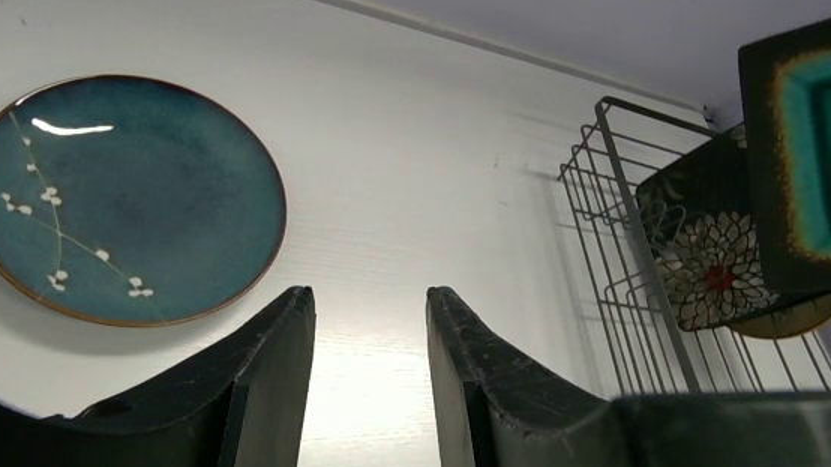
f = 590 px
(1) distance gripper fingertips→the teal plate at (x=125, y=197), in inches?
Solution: Around 13.1 in to the teal plate at (x=125, y=197).
